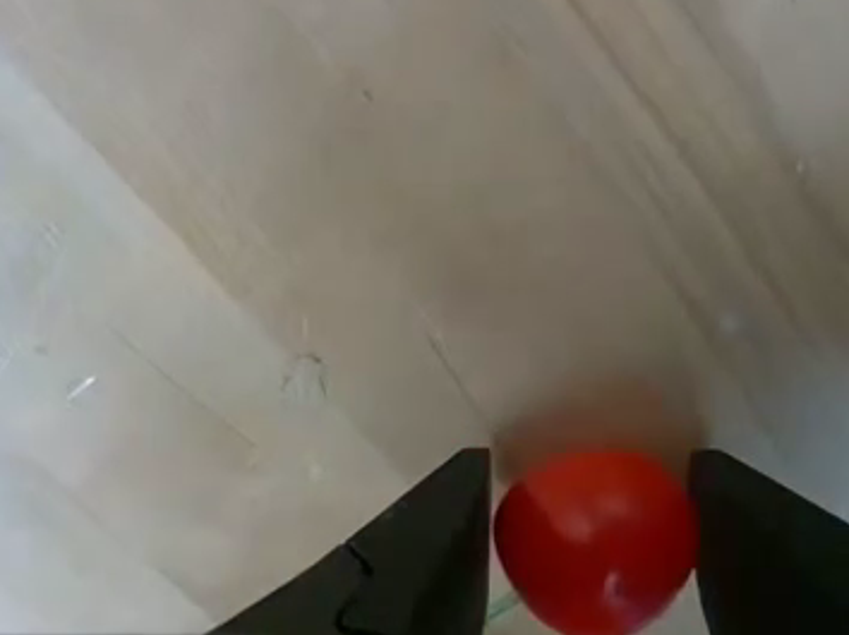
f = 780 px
the small round red toy fruit width (real): 2.5 centimetres
depth at the small round red toy fruit: 9.4 centimetres
